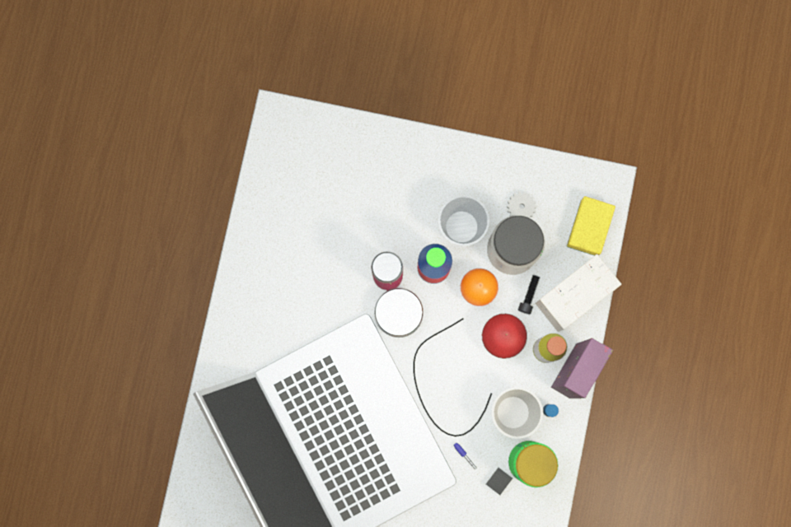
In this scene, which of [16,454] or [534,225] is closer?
[534,225]

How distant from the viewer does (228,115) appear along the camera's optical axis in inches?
116.65

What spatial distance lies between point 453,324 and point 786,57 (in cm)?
138.5

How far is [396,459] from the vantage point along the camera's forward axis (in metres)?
2.052

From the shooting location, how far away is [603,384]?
9.449 feet

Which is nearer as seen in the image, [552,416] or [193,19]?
[552,416]

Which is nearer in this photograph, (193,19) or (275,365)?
(275,365)

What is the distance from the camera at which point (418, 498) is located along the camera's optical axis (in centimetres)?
204.4

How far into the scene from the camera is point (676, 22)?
2.984 m

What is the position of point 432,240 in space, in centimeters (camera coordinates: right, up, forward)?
(6.4, 4.1, 210.8)

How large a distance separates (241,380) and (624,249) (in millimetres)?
1238

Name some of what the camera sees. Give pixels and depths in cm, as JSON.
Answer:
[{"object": "bottle", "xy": [434, 263], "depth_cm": 195.1}, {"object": "sponge", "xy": [591, 226], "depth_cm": 207.0}]

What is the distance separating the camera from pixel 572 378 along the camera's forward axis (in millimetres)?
1899

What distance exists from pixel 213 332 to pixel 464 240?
18.35 inches

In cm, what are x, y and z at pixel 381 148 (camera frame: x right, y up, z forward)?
(-2.6, 20.4, 212.8)

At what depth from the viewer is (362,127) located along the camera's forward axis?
83.96 inches

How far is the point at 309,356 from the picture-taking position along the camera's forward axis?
2074 millimetres

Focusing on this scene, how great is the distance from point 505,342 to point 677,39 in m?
1.292
